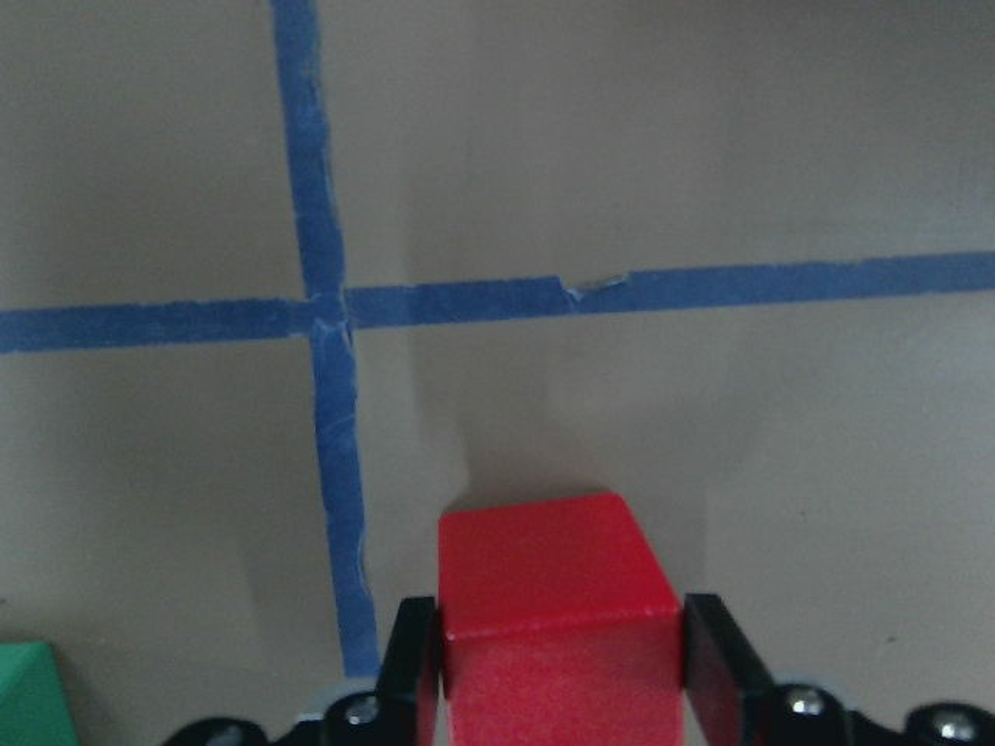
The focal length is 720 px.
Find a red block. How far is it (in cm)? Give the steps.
Location: (562, 606)
Endpoints: (442, 622), (680, 619)
Apparent size = √((680 − 442)² + (622 − 619)²) = 238 px
Physical size ≈ 4.7 cm
Distance = focal length × physical size ÷ apparent size = 720 × 4.7 ÷ 238 = 14.2 cm
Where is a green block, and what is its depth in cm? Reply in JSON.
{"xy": [33, 703], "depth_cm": 17.6}
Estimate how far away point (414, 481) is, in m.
0.181
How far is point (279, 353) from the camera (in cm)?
16.8
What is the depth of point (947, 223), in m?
0.174
